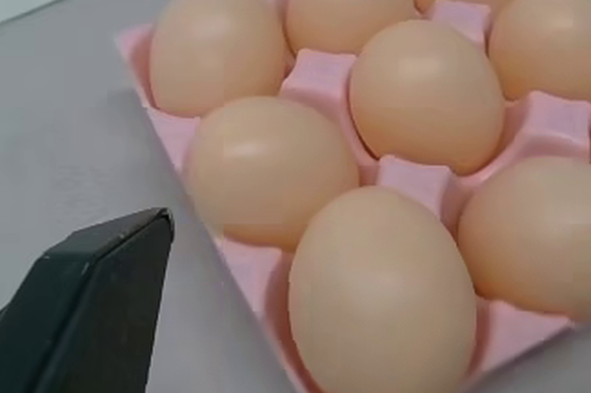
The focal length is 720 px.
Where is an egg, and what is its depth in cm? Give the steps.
Pixel: (382, 304)
Edges: (290, 302), (475, 302)
Apparent size = 475 - 290 = 185 px
Real size: about 3.7 cm
Depth = focal length * real size / apparent size = 720 * 3.7 / 185 = 14.4 cm
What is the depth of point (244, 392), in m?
0.169
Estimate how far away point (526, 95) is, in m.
0.192
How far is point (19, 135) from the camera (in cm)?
21.6
